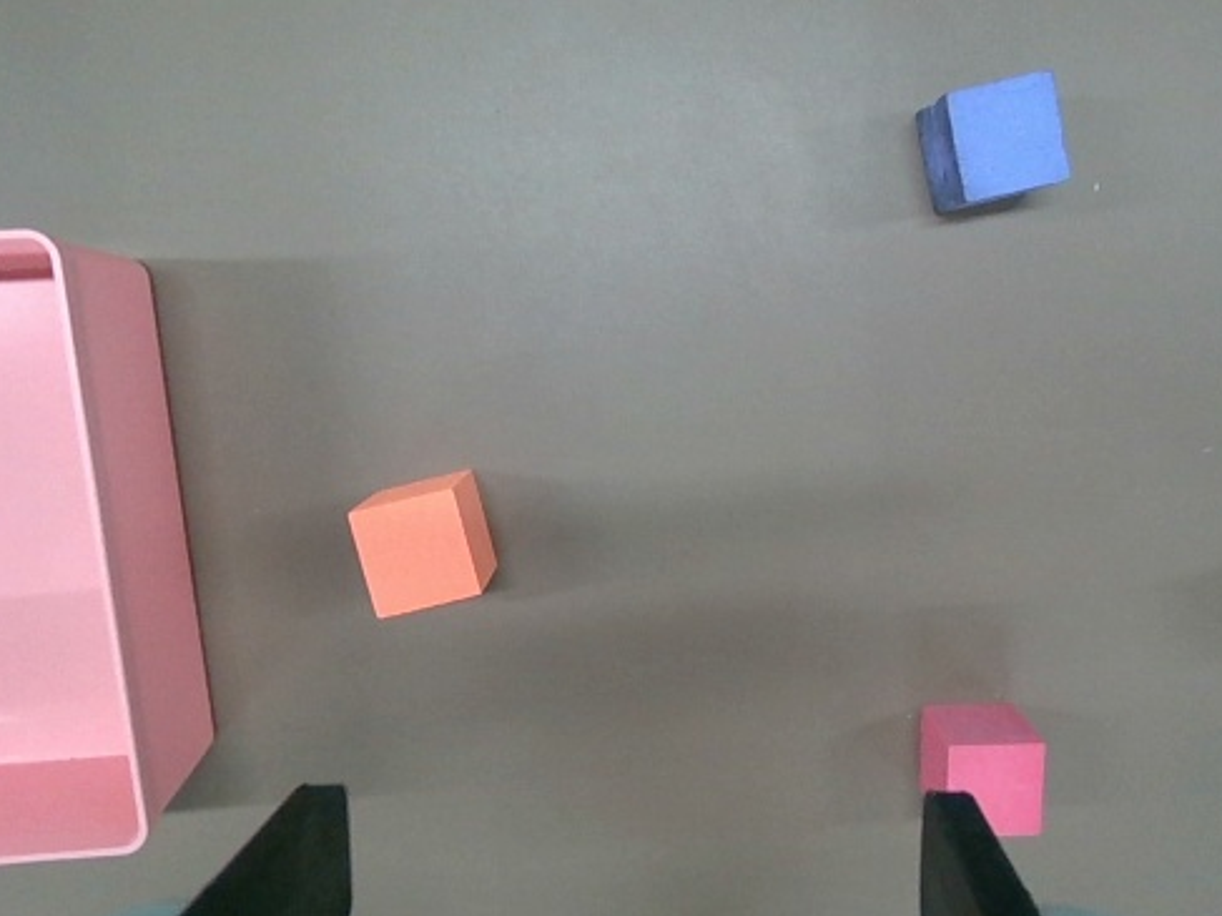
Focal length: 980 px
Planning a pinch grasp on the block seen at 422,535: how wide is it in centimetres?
7.3
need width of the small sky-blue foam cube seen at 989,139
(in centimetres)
7.3
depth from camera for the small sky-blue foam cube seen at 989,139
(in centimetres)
51.4
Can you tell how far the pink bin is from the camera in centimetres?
59.1
